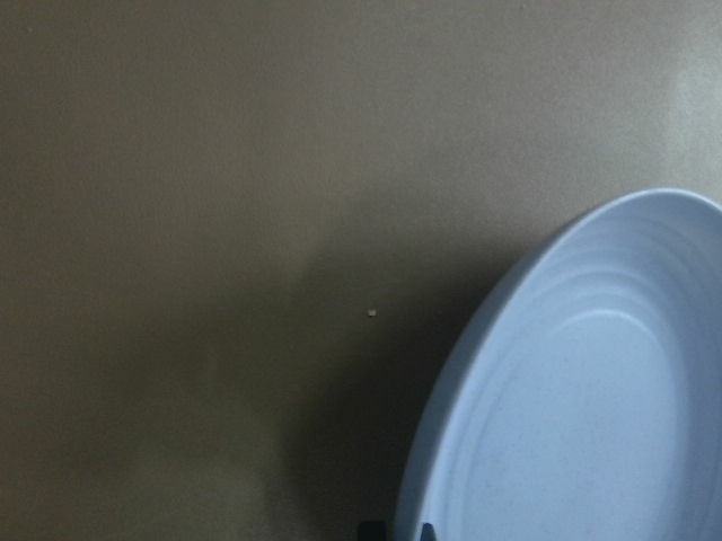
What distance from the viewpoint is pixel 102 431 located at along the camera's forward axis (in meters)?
0.149

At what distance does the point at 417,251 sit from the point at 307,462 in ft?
0.266

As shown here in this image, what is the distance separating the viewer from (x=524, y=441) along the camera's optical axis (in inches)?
7.55

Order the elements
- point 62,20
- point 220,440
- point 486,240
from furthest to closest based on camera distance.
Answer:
point 486,240 → point 220,440 → point 62,20

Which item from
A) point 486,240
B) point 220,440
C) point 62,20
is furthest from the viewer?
point 486,240

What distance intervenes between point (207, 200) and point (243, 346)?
0.046 metres

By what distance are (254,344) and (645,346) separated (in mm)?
159

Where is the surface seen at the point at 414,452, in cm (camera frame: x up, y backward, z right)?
(-5.3, -15.6, 1.6)

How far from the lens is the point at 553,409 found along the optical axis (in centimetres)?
19.8

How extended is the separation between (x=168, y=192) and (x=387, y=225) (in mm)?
71

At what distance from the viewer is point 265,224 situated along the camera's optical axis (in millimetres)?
163

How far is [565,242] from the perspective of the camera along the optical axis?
7.10 inches

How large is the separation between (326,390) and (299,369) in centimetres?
1.2

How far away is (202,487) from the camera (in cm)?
16.2

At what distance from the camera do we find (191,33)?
151 mm

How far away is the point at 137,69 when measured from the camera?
146 millimetres

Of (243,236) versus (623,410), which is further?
(623,410)

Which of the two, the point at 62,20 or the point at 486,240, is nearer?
the point at 62,20

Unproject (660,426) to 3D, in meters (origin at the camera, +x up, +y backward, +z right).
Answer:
(-0.066, -0.224, 0.128)

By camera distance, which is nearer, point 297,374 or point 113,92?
point 113,92

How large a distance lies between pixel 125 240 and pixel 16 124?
40 millimetres

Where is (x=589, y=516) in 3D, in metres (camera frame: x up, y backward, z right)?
(-0.098, -0.210, 0.091)

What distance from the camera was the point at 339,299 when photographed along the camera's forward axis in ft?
0.574
